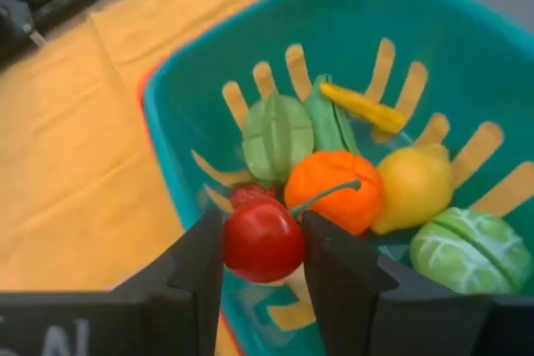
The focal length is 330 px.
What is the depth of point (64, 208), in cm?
29.2
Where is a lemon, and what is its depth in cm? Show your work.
Location: (413, 169)
Endpoints: (405, 147), (415, 225)
Apparent span = √((415 − 405)² + (225 − 147)²) = 79 px
Physical span ≈ 4.5 cm
Distance from the camera = focal length × physical span / apparent span = 330 × 4.5 / 79 = 18.8 cm
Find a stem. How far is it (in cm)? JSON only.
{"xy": [353, 185], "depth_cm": 16.1}
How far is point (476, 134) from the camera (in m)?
0.176
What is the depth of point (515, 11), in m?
0.273
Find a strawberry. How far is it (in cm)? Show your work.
Location: (247, 191)
Endpoints: (230, 198), (274, 185)
Apparent span = √((274 − 230)² + (198 − 185)²) = 46 px
Physical span ≈ 3.1 cm
Distance from the camera = focal length × physical span / apparent span = 330 × 3.1 / 46 = 22.2 cm
